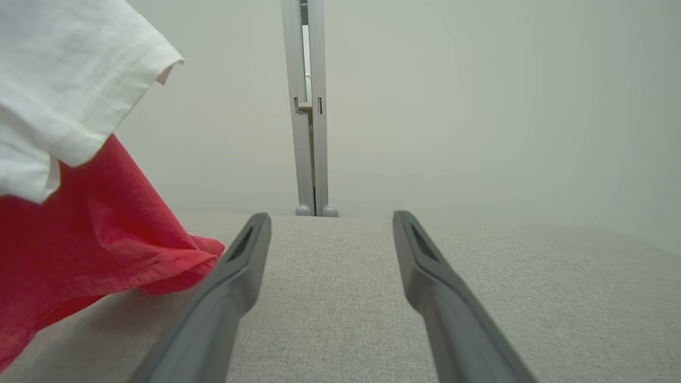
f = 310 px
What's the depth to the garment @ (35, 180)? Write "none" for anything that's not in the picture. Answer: About 114 millimeters.
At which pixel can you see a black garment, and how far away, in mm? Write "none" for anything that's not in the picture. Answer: none
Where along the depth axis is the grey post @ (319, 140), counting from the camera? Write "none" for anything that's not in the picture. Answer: About 700 millimeters.
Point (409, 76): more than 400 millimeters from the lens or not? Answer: Yes.
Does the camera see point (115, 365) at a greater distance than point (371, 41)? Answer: No.
